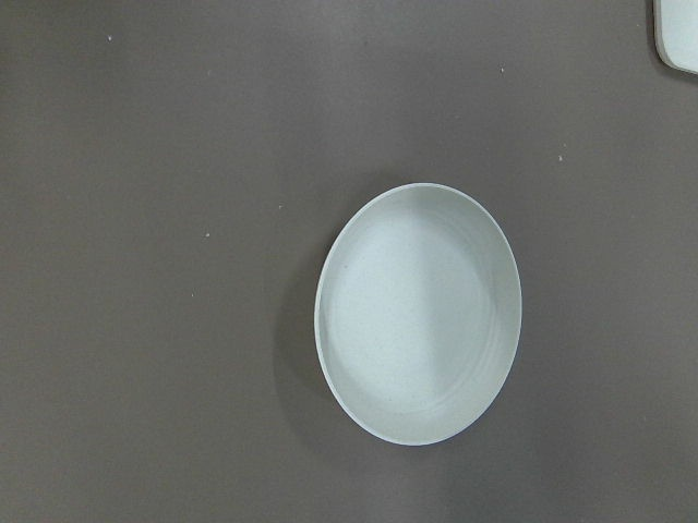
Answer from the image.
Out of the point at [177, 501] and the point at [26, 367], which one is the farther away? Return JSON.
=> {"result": "point at [177, 501]"}
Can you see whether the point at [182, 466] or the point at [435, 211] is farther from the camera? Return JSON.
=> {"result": "point at [435, 211]"}
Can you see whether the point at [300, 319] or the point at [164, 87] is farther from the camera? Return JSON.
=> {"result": "point at [300, 319]"}
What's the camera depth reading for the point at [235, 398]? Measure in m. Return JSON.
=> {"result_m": 0.325}
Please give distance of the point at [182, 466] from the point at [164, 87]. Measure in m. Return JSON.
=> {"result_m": 0.229}
